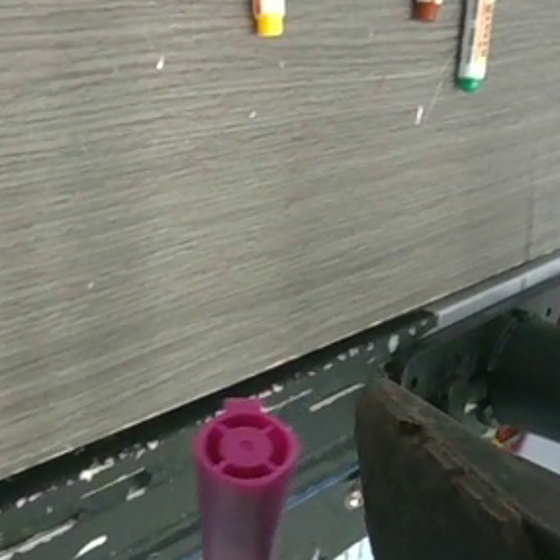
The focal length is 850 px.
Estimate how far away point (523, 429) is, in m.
0.46
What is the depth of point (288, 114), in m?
0.33
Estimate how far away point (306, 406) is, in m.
0.38
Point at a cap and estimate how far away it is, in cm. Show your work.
Location: (247, 447)
Edge pixels: (198, 497), (286, 497)
Size in the image = 286 - 198 = 88 px
Actual size ≈ 1.1 cm
Depth = focal length × actual size / size in the image = 850 × 1.1 / 88 = 10.6 cm
